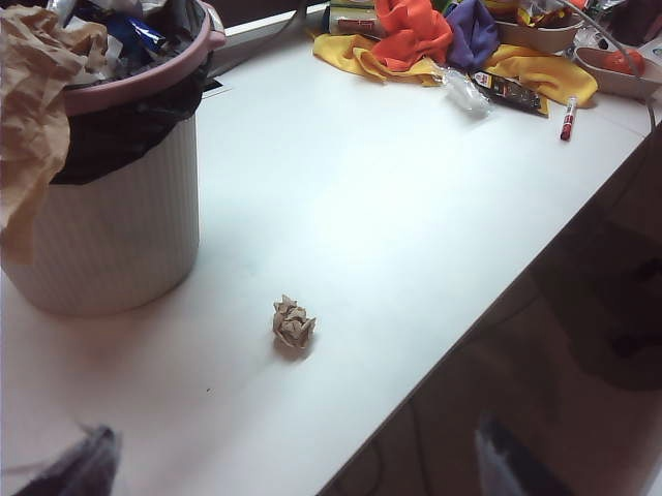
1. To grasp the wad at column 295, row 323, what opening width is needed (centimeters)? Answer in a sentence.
It's about 4.7 centimetres across.
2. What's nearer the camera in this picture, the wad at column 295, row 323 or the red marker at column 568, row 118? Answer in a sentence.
That's the wad.
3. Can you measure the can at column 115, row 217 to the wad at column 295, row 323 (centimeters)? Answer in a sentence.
I get 19.1 centimetres.
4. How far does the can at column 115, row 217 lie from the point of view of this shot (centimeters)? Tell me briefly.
Approximately 37.8 centimetres.
